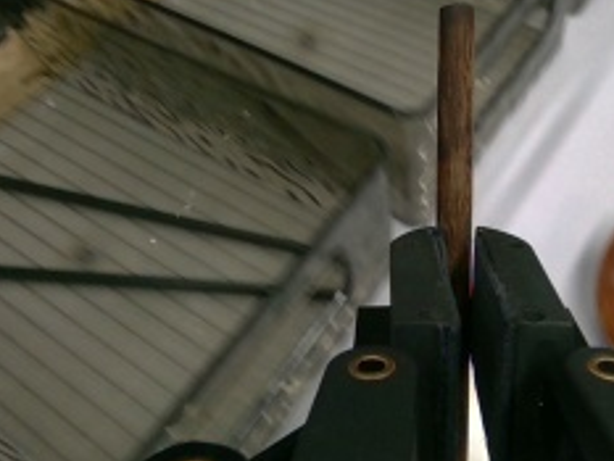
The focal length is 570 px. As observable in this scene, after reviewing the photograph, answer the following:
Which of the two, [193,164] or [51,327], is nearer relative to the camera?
[51,327]

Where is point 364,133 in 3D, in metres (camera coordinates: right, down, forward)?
(0.021, -0.034, 0.201)

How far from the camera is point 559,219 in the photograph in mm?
249

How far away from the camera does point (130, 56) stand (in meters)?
0.268

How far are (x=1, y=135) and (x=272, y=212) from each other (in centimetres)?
16.8

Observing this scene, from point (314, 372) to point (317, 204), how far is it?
78 mm

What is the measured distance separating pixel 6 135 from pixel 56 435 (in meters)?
0.177

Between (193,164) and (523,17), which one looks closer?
(523,17)

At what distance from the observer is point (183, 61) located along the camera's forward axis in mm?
239

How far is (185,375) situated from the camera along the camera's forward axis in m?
0.246

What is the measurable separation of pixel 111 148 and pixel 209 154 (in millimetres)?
55

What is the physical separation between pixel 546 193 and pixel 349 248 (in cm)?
11.6

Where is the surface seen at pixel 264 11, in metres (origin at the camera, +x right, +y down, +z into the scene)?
(-0.024, -0.135, 0.362)

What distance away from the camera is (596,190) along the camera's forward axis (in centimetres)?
25.2

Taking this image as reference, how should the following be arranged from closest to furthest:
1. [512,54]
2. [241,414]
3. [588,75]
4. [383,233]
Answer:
[241,414] → [383,233] → [512,54] → [588,75]

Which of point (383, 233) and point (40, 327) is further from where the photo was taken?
point (40, 327)

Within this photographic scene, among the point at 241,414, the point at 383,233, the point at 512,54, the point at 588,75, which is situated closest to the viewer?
the point at 241,414

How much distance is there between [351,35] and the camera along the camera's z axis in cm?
33.7

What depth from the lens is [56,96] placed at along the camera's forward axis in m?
0.352

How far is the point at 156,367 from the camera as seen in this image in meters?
0.251

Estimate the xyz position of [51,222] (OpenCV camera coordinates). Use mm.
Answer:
(-122, -4, 302)

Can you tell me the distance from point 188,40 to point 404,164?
108 millimetres

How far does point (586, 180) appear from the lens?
10.08 inches
